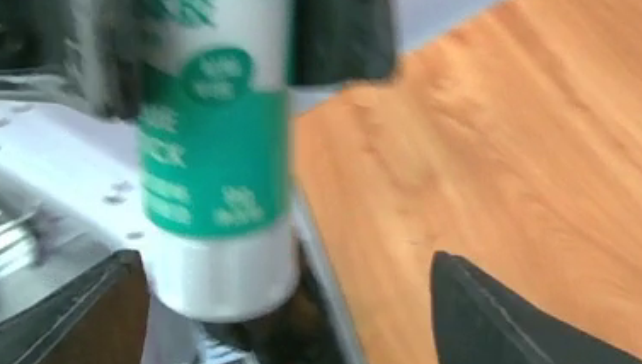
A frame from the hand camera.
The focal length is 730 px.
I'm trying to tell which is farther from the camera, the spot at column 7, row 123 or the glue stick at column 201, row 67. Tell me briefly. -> Probably the spot at column 7, row 123.
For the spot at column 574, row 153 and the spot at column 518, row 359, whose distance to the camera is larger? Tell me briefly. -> Farther: the spot at column 574, row 153
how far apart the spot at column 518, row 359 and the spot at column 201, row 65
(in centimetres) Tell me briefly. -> My estimate is 5.3 centimetres.
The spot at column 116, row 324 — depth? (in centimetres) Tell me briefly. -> It's about 11.9 centimetres away.
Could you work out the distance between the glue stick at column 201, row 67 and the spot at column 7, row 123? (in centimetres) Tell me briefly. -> Estimated: 43.3 centimetres.
